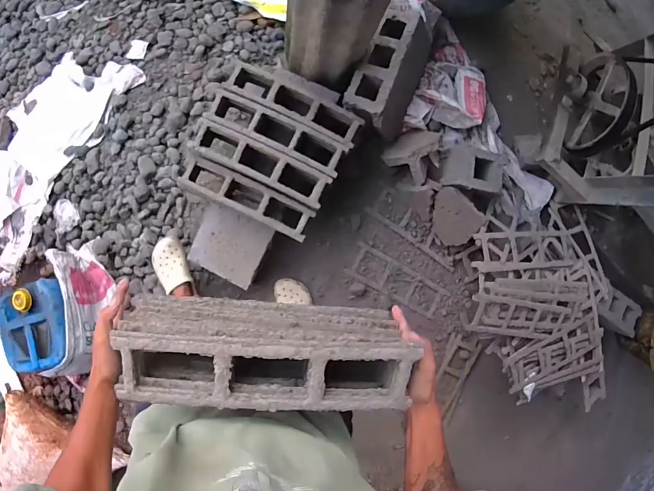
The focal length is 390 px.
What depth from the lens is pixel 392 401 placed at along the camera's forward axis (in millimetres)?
476

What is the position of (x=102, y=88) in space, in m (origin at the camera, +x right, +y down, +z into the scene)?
(-0.799, -0.633, 1.228)

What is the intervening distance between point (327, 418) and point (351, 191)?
2.561ft

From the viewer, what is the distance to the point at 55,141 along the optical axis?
1185 mm

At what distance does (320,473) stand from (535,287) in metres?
0.96

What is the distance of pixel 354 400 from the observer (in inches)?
18.50

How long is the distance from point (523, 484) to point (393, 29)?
1.91 m

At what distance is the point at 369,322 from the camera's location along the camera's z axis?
57.5 cm

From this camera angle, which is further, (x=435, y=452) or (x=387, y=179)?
(x=387, y=179)

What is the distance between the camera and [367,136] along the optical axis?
1.14 metres

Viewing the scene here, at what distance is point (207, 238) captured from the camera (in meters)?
1.10

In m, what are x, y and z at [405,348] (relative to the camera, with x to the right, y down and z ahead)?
(0.100, 0.122, 0.467)

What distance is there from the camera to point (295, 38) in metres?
0.95

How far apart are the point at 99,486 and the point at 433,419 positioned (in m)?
0.43

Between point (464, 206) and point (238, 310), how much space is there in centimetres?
87.8

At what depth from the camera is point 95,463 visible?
328 millimetres

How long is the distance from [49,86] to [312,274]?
1289 millimetres

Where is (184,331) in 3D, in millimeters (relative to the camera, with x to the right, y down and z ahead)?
(-163, 99, 425)

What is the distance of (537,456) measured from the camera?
4.493 feet
